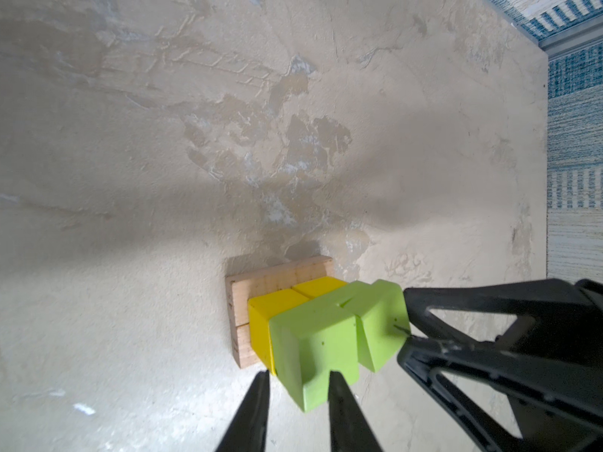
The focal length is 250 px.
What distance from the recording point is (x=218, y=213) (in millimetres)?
156

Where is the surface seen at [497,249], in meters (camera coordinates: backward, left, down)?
(-0.359, -0.276, 0.030)

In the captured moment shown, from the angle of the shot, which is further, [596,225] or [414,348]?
[596,225]

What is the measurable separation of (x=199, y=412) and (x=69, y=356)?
0.249 feet

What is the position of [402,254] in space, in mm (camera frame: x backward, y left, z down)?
(-250, -99, 26)

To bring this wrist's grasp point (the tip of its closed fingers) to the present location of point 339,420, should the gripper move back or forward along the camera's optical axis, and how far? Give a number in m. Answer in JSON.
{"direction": "back", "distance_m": 0.025}

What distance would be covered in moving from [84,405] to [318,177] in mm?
180

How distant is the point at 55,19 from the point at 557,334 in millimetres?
274

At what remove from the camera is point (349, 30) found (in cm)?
20.5

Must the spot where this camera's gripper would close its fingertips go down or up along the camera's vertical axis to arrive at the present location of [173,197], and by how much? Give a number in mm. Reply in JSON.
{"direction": "up", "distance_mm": 63}

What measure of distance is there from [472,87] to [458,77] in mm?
33

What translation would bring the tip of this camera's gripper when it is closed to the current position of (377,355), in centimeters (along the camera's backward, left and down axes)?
(-2.7, -3.8, 0.9)

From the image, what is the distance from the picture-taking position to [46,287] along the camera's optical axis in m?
0.117

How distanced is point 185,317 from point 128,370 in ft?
0.114

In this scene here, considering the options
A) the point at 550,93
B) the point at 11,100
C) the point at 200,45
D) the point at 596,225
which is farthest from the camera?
the point at 550,93

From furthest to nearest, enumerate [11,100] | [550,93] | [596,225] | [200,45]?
[550,93]
[596,225]
[200,45]
[11,100]

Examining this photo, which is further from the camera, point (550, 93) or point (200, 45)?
point (550, 93)

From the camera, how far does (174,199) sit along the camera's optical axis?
0.468 ft

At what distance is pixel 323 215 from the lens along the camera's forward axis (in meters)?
0.197

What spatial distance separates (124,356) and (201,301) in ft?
0.144

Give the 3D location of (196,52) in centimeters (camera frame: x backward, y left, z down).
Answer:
(-14.5, 6.2, -9.5)

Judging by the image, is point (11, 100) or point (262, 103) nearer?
point (11, 100)

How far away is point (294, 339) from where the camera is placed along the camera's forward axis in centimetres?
10.4

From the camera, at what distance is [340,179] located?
205mm

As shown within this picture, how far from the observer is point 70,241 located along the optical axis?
4.74 inches

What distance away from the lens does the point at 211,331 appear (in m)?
0.156

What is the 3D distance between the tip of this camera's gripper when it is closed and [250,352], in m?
0.070
